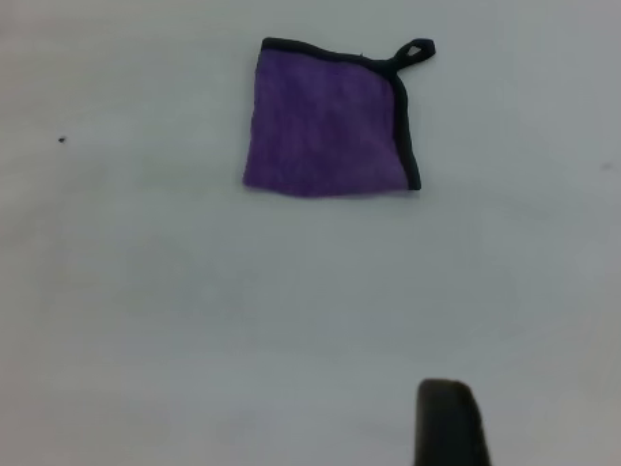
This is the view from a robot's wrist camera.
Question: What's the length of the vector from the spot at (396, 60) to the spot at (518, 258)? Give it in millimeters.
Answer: Approx. 174 mm

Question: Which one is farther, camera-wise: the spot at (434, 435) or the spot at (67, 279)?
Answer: The spot at (67, 279)

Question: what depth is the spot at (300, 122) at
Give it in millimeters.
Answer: Approx. 560 mm

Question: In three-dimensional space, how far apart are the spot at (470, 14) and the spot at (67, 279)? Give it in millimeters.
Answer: Approx. 351 mm

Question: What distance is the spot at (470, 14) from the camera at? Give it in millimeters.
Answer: Approx. 623 mm

